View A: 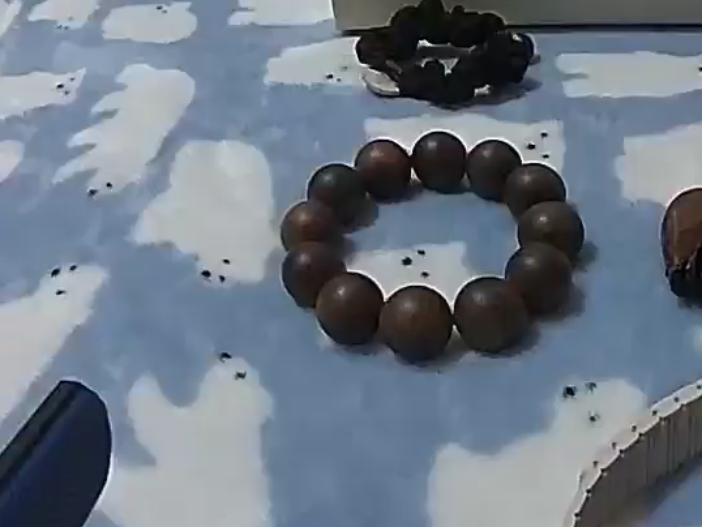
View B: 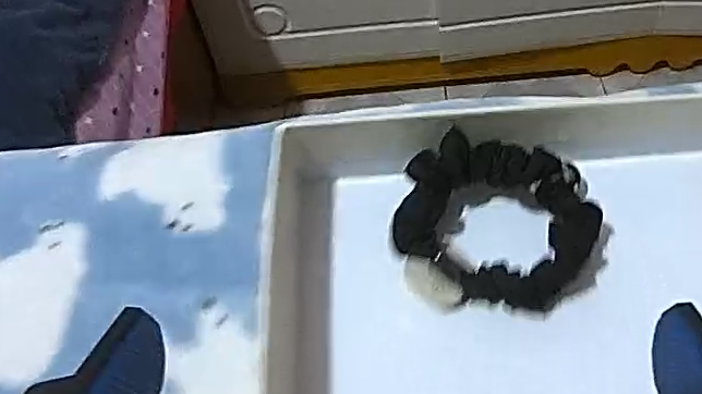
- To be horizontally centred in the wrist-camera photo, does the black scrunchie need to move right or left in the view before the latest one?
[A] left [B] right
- A
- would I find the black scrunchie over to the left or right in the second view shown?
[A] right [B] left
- A
